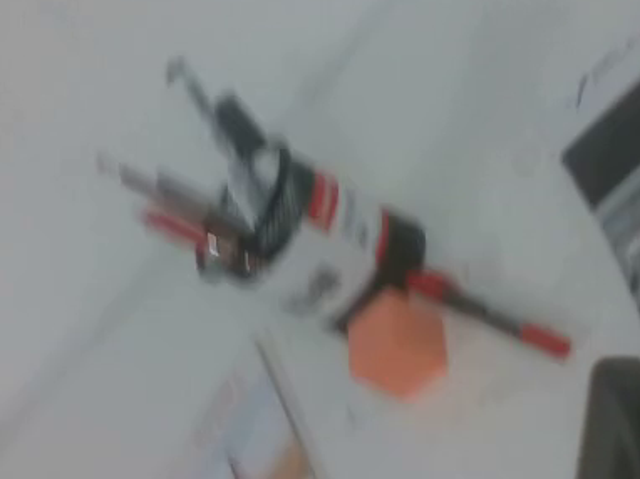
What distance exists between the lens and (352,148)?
73.3 centimetres

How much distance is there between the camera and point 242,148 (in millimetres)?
552

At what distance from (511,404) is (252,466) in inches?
8.90

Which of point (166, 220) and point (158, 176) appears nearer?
point (166, 220)

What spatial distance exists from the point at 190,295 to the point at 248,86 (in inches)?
7.55

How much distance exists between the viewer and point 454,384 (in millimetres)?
484

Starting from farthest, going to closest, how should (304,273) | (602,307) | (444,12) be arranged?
1. (444,12)
2. (304,273)
3. (602,307)

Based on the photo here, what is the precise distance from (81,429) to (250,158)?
1.717ft

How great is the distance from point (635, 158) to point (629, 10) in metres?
0.100

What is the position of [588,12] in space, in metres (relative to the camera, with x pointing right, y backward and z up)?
(0.139, -0.538, 0.118)

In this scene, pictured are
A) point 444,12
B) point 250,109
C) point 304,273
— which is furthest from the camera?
point 250,109

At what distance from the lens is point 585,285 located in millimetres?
435

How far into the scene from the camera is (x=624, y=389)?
4.27 inches

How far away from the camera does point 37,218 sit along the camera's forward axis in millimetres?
971

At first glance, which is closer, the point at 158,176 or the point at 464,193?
the point at 464,193

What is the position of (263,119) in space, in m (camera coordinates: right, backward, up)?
(-0.049, -0.890, 0.106)

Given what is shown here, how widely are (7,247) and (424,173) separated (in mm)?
537

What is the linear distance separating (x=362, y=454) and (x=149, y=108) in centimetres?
46.2

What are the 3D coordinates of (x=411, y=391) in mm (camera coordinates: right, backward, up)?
(45, -505, -76)

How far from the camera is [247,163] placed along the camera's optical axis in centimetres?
54.7

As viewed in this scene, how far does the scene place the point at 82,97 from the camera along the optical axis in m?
0.870

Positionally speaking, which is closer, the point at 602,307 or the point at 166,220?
the point at 602,307

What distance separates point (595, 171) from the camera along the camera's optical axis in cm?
46.6
